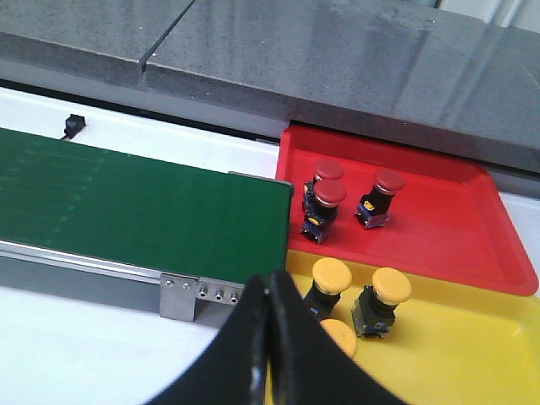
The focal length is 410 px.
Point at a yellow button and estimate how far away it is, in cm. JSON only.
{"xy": [332, 276], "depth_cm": 38.8}
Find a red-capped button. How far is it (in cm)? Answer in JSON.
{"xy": [329, 169], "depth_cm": 50.9}
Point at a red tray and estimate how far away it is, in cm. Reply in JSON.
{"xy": [450, 232], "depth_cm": 57.6}
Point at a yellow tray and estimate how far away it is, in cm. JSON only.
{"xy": [461, 343], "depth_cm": 44.5}
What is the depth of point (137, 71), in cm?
59.6
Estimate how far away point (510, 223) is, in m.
0.560
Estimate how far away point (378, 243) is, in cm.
53.6
